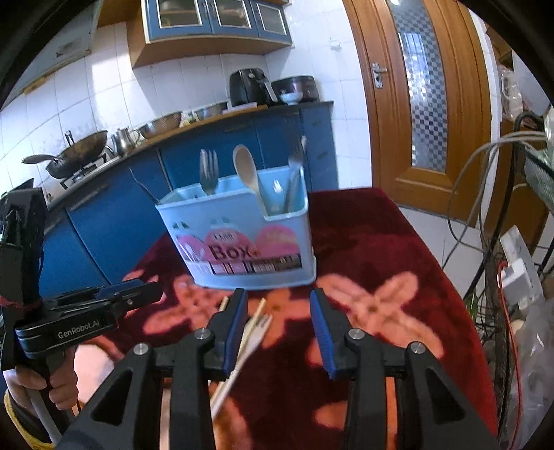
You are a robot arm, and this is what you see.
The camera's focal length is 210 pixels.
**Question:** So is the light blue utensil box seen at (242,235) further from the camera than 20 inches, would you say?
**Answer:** no

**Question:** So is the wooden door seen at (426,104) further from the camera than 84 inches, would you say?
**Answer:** no

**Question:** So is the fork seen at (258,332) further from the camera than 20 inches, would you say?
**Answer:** no

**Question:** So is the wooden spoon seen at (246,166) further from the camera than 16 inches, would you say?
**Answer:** no

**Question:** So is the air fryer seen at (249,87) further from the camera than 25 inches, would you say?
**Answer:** yes

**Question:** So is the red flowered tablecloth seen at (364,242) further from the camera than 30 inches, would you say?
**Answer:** no

